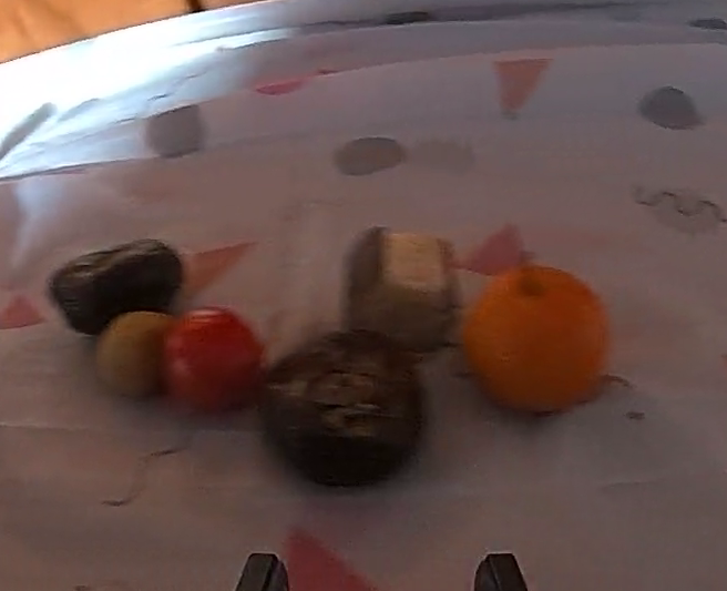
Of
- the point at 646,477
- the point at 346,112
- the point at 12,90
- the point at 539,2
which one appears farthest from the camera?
the point at 12,90

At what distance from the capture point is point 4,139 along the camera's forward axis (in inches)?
16.06

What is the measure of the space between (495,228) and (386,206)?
44 millimetres

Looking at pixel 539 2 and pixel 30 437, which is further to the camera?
pixel 539 2

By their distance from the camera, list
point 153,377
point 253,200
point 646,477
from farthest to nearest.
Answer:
point 253,200 > point 153,377 > point 646,477

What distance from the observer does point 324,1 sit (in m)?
0.412

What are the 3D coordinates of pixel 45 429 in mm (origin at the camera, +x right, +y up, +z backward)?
(-100, -39, -194)

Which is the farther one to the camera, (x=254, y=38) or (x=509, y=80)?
(x=254, y=38)

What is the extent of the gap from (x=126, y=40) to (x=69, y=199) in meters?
0.182

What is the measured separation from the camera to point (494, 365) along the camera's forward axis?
0.168 m

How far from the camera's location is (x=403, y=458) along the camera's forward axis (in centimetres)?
16.1

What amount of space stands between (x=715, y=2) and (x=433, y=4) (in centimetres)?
18.3

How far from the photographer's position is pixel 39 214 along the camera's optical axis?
29.3 cm

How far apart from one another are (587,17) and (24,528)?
396 millimetres

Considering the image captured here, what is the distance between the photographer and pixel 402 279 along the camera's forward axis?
186mm

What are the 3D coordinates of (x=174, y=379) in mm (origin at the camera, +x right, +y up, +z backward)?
(-53, -23, -184)

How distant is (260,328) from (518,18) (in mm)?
280

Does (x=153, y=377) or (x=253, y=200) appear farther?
(x=253, y=200)

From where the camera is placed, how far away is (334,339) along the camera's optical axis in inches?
7.05

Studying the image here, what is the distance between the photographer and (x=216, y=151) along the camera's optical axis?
31.1 centimetres

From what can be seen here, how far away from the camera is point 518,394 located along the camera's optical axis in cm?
16.7

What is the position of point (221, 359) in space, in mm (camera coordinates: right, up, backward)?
(-39, -17, -184)

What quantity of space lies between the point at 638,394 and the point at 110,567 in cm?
14.7
